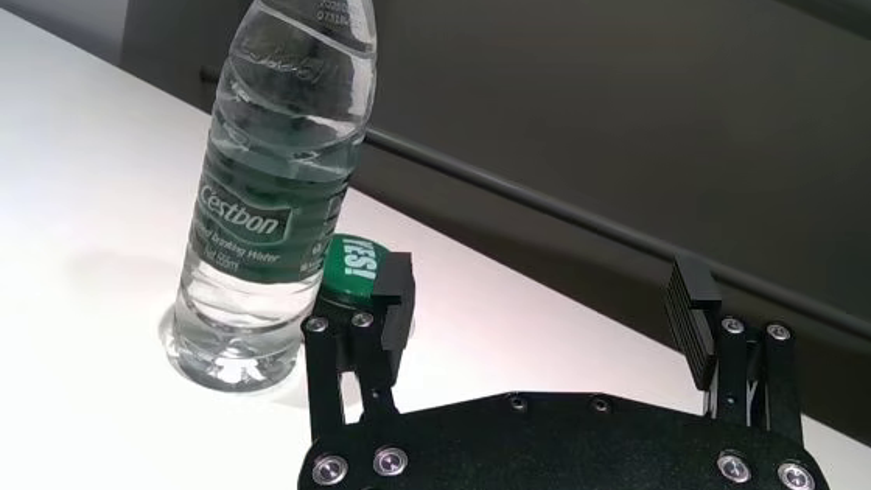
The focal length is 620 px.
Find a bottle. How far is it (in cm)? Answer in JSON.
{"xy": [296, 87], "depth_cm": 22.0}
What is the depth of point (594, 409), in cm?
11.2
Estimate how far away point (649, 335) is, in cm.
106.2
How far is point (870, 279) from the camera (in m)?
0.95
